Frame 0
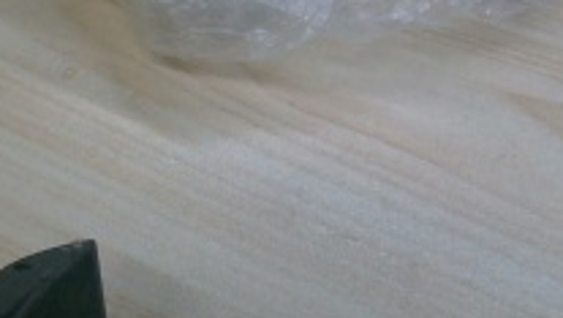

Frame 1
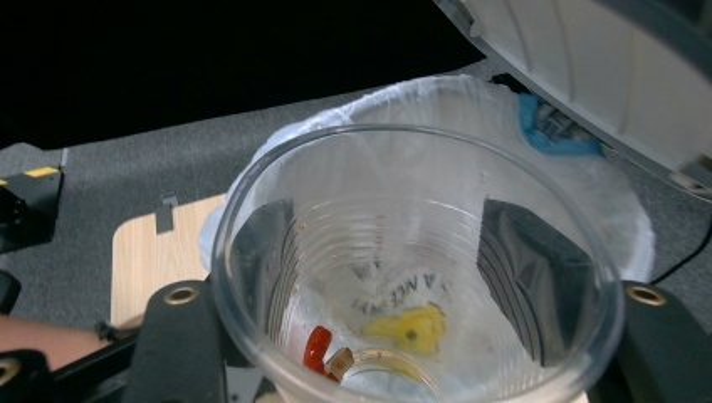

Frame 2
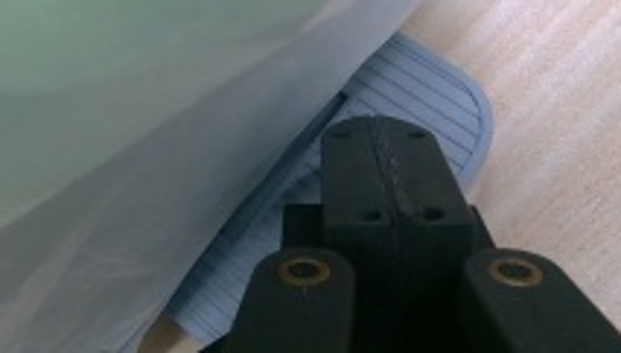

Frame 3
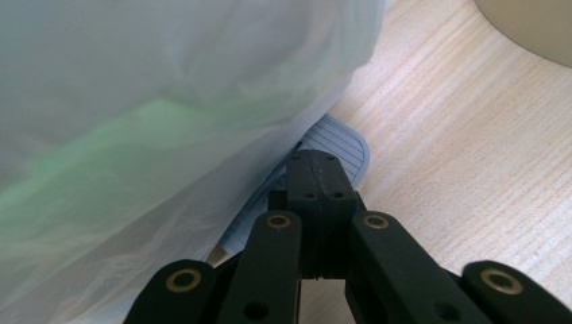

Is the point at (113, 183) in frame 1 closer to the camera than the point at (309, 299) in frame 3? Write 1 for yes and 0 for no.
0
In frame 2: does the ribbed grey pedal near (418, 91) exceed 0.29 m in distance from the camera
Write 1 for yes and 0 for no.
0
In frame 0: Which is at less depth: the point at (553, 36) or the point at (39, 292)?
the point at (39, 292)
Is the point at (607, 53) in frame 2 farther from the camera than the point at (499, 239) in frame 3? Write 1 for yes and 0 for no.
1
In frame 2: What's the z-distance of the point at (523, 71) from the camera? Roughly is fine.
about 0.13 m
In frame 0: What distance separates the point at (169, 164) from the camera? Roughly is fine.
about 0.12 m
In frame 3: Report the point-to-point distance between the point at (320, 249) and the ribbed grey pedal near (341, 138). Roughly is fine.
about 0.05 m
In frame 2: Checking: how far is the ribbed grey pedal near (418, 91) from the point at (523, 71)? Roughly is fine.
about 0.02 m
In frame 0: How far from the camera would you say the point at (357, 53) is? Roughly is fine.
about 0.13 m
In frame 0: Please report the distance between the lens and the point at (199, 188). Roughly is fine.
about 0.11 m
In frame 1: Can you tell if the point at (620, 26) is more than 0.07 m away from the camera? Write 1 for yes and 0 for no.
1
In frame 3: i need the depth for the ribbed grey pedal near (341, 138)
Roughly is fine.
about 0.12 m
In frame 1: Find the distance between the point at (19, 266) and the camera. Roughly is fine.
about 1.13 m
